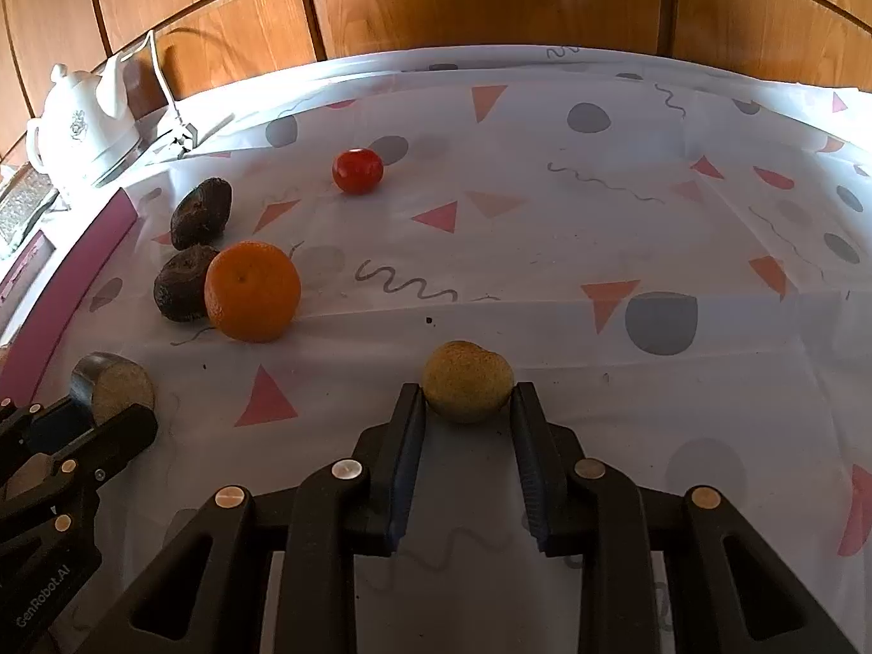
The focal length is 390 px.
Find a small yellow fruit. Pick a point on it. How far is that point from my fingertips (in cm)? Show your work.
Where the fingertips would meet: at (469, 398), depth ≈ 12.9 cm
Small yellow fruit: at (466, 381), depth ≈ 11.1 cm
Forward = object depth - fingertip depth = 11.1 - 12.9 = -1.8 cm
Right of the fingertips ≈ -0.1 cm
Down from the fingertips ≈ -1.0 cm
Distance = √(forward² + right² + down²) = √((-1.8)² + (-0.1)² + (-1.0)²) = 2.1 cm
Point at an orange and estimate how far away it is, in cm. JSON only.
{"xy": [253, 290], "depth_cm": 13.0}
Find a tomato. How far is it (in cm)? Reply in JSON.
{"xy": [360, 166], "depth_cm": 20.8}
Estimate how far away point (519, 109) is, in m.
0.248
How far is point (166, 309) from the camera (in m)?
0.146
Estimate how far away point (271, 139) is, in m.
0.271
